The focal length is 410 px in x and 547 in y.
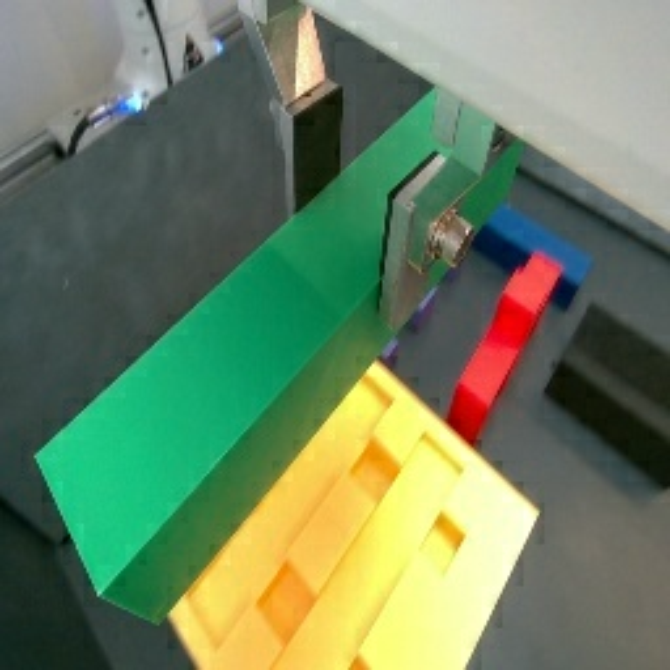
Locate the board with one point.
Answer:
(393, 553)

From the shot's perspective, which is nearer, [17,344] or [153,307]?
[17,344]

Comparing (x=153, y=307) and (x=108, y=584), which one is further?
(x=153, y=307)

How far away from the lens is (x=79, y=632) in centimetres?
32.8

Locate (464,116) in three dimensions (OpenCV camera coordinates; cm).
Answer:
(3.6, -4.3, 10.7)

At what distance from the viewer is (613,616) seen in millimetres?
329

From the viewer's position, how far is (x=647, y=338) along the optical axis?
404 mm

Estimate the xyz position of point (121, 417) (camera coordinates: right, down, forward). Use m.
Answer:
(-0.061, 0.018, 0.120)

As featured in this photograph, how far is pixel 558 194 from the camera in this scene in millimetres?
554

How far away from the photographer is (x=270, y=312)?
140 millimetres

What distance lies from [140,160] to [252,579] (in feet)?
1.011

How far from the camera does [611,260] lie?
497mm

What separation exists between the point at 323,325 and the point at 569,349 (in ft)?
1.300

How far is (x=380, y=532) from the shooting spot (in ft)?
1.068

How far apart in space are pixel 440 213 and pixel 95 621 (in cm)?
38.5

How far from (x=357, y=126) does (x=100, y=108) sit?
0.380m

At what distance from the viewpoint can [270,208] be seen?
18.79 inches

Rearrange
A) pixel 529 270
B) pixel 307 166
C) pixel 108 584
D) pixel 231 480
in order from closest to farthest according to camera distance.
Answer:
1. pixel 108 584
2. pixel 231 480
3. pixel 307 166
4. pixel 529 270
